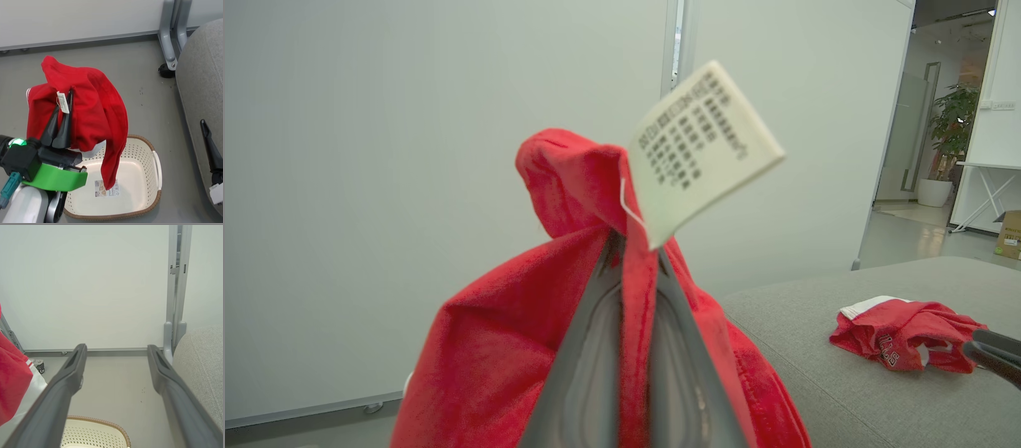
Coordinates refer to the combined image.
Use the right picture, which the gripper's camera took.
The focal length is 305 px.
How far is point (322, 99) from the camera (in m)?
0.492
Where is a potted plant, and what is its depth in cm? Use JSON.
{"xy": [956, 121], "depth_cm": 322.5}
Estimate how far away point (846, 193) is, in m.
1.126
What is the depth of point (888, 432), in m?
0.341
